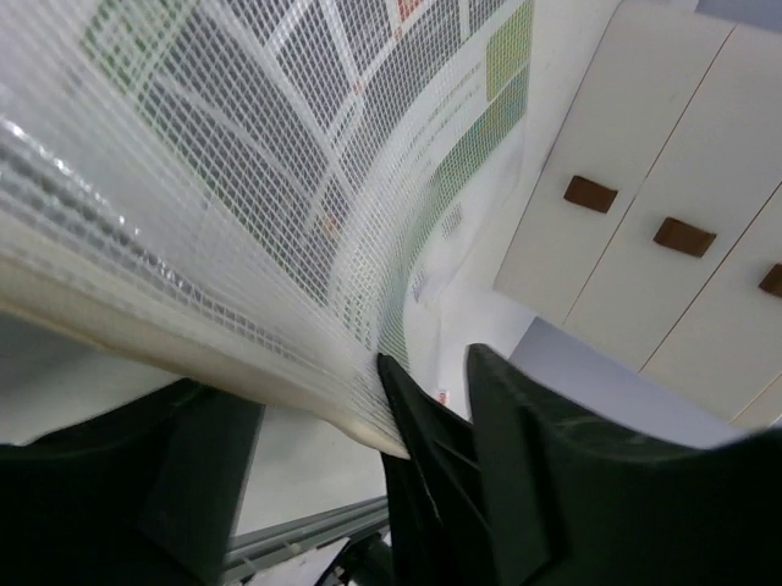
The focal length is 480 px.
Would the gripper still be short of the white drawer box near column 655, row 54 after advancing 43 centimetres in the direction it points?
Answer:
no
Side offset from my fingertips to the white drawer box near column 655, row 54?
Answer:
19.9 centimetres right
